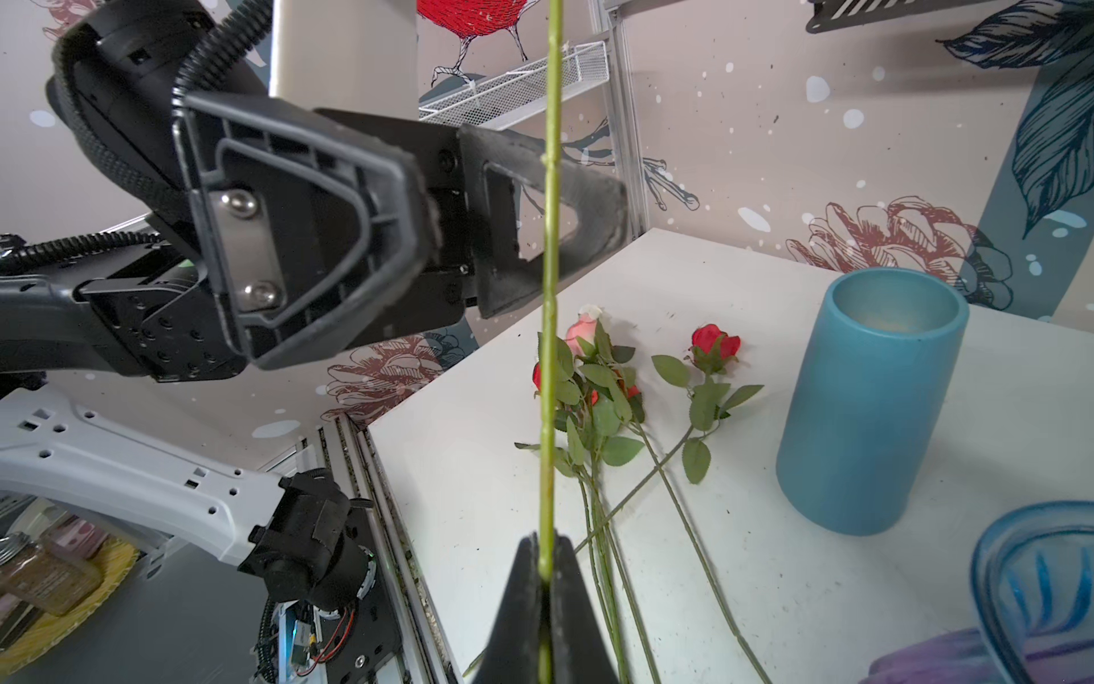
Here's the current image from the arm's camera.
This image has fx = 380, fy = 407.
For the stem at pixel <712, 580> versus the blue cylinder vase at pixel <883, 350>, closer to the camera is the blue cylinder vase.
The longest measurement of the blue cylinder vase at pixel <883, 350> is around 217 millimeters.
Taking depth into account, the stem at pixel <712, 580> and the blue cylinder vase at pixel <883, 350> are 236 millimeters apart.
